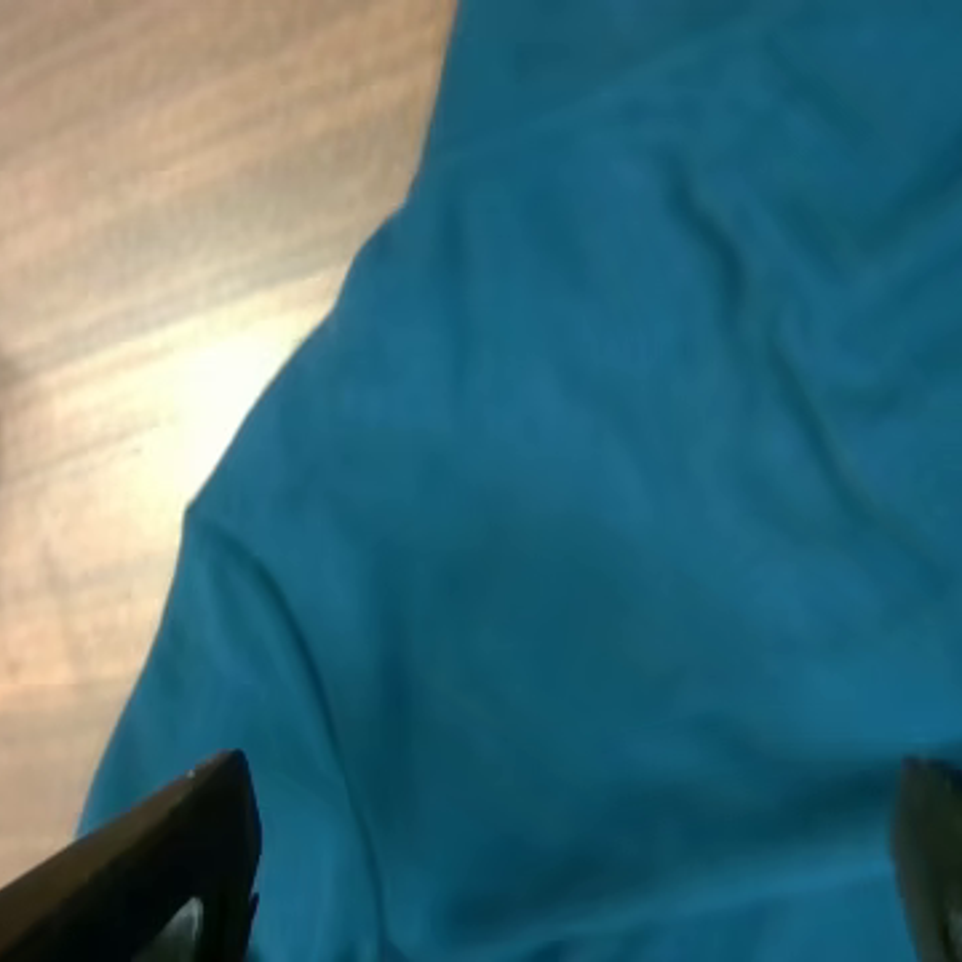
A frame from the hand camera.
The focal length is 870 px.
Query: Is the blue cloth at (853, 426) located at the right of the gripper, in this picture? Return a boolean.
Result: true
Query: How far is the blue cloth at (853, 426) beyond where the jaws currently end, along the gripper axis in inches? Reply in plain English.
Result: 8 inches forward.
